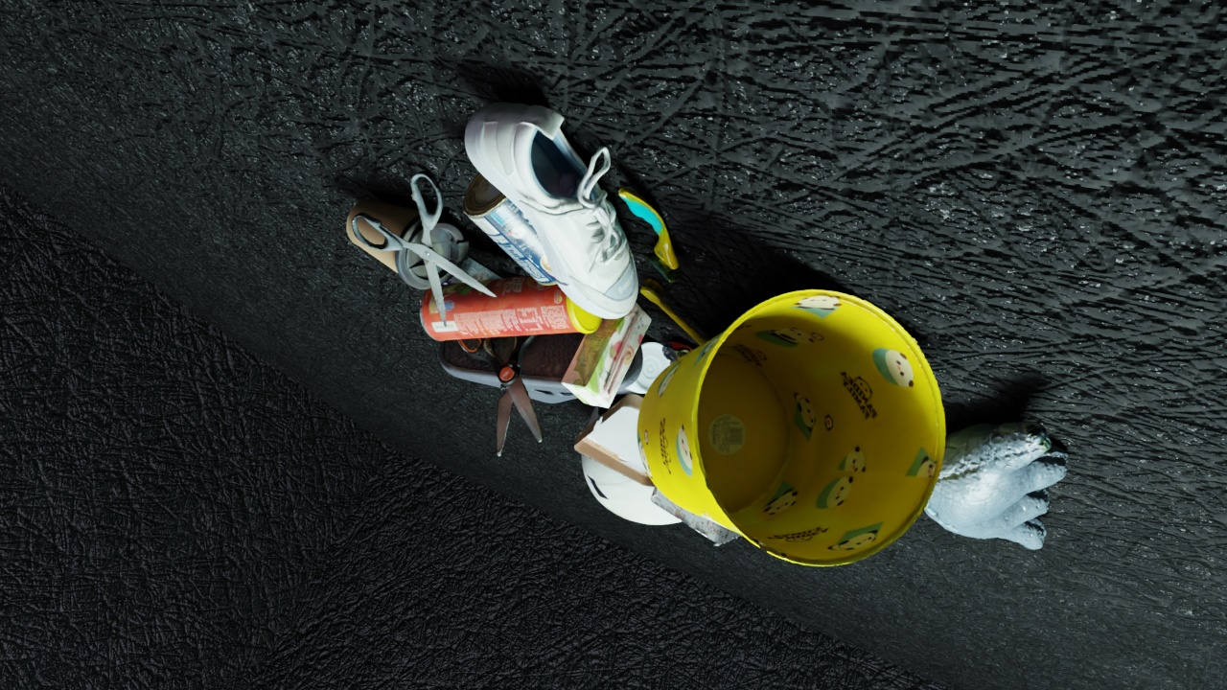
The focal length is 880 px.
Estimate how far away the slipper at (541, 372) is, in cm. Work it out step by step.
Opposite edges: (440, 365), (642, 354)
Real size across the line of sight ≈ 25.2 cm
Apparent size = √((642 - 440)² + (365 - 354)²) = 202 px
Depth = focal length × real size / apparent size = 880 × 25.2 / 202 = 109.8 cm
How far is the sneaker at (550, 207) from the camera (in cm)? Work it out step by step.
Opposite edges: (488, 105), (632, 309)
Real size across the line of sight ≈ 21.7 cm
Apparent size = √((632 - 488)² + (309 - 105)²) = 250 px
Depth = focal length × real size / apparent size = 880 × 21.7 / 250 = 76.4 cm
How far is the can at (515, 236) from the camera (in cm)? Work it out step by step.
Opposite edges: (464, 194), (555, 279)
Real size across the line of sight ≈ 11.8 cm
Apparent size = √((555 - 464)² + (279 - 194)²) = 125 px
Depth = focal length × real size / apparent size = 880 × 11.8 / 125 = 83.1 cm
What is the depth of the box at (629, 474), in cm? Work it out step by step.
Opposite edges: (619, 400), (720, 546)
Real size across the line of sight ≈ 23.8 cm
Apparent size = √((720 - 619)² + (546 - 400)²) = 178 px
Depth = focal length × real size / apparent size = 880 × 23.8 / 178 = 117.7 cm
